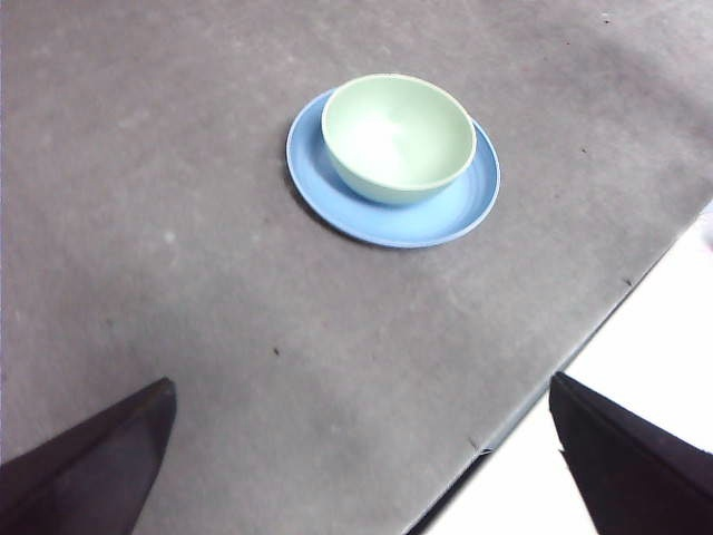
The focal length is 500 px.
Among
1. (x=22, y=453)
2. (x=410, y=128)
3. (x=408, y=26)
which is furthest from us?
(x=408, y=26)

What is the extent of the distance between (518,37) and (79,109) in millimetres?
503

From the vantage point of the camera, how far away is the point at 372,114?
1.627ft

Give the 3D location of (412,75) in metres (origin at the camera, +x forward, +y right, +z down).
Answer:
(0.569, 0.054, -0.216)

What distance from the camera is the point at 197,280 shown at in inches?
15.79

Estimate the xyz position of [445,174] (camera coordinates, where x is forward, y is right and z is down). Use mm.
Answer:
(463, 73, -86)

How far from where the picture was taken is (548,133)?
550 mm

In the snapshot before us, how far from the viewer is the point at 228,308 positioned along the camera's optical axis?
392 millimetres

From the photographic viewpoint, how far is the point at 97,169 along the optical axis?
1.450ft

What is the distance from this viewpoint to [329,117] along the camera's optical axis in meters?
0.448

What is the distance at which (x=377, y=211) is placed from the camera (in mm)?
456

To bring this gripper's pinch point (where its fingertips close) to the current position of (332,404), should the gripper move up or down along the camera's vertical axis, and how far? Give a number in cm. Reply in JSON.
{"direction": "down", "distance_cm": 6.9}

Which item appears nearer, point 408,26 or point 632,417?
point 632,417

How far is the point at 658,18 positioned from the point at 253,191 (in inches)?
24.75

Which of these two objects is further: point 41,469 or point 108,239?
point 108,239

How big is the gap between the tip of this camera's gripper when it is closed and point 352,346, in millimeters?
271

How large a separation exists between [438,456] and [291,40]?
46.0cm

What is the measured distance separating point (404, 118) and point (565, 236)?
0.191m

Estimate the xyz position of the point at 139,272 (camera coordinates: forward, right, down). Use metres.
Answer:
(0.398, -0.176, 0.004)

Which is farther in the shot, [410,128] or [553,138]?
[553,138]

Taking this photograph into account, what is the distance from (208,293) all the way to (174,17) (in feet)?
1.142

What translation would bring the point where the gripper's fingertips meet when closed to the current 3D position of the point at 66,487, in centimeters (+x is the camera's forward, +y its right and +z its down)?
(-3.9, -5.0, 0.7)

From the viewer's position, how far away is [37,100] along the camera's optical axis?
47.2cm

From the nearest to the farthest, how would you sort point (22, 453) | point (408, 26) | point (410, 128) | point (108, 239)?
point (22, 453) → point (108, 239) → point (410, 128) → point (408, 26)

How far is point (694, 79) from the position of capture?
2.098 ft

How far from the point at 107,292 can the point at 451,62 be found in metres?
0.441

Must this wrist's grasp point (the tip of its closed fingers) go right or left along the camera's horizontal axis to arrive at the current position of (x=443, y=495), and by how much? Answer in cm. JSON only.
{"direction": "right", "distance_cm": 5.3}
